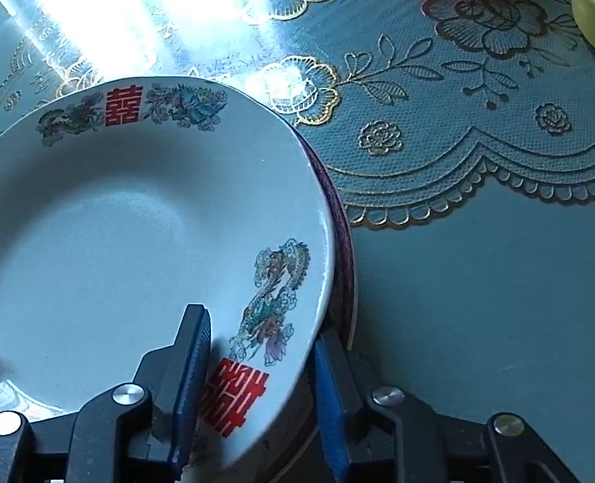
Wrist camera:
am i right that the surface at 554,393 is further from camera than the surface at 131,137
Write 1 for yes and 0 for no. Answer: 0
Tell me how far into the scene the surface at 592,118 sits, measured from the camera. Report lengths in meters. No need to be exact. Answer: 0.17 metres
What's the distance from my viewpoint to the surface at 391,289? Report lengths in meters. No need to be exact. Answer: 0.16 metres
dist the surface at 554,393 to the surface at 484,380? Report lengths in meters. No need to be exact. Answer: 0.03 metres
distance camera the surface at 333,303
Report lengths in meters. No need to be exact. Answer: 0.12 metres
